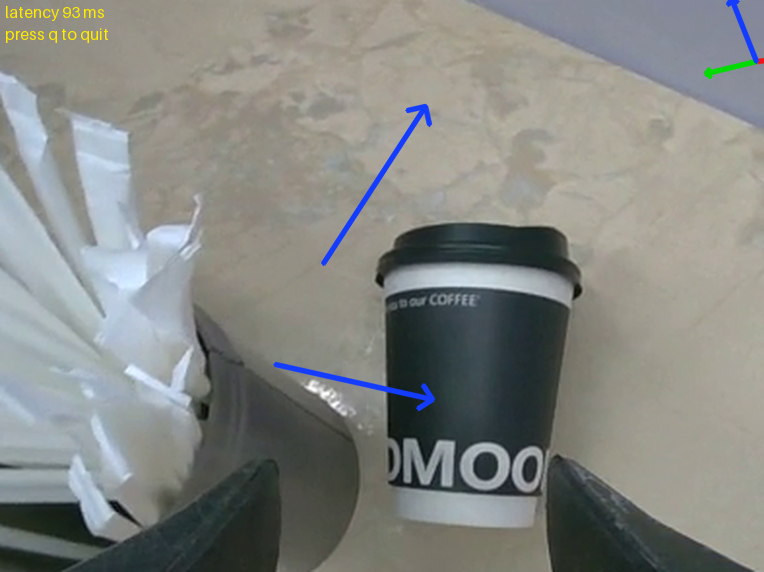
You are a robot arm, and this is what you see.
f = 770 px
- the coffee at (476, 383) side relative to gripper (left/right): right
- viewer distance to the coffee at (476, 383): 11.8 in
